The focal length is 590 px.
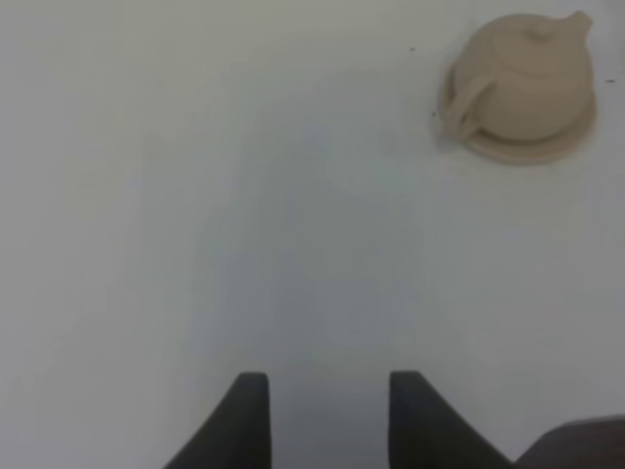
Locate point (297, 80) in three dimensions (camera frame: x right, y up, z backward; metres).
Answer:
(-0.010, 0.113, -0.443)

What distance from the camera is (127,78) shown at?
455mm

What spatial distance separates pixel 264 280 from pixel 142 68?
20.3cm

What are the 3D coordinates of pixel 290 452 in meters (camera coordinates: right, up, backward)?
(-0.011, -0.123, -0.331)

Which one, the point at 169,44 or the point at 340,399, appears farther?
the point at 169,44

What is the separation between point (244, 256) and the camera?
384 millimetres

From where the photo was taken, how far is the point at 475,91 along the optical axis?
375mm

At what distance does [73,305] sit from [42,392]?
2.14 inches

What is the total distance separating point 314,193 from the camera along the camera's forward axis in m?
0.401

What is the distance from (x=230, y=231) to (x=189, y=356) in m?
0.085

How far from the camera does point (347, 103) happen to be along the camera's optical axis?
0.432m

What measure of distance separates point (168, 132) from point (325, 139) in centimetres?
11.4

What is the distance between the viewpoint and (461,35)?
0.457 metres

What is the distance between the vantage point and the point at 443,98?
0.421 meters

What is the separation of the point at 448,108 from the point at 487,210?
0.075 meters

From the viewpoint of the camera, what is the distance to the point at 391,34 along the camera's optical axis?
1.514ft

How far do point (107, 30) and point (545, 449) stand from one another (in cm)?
43.0

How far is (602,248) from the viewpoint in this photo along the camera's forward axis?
376mm

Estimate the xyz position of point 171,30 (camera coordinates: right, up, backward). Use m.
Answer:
(-0.111, 0.159, -0.474)
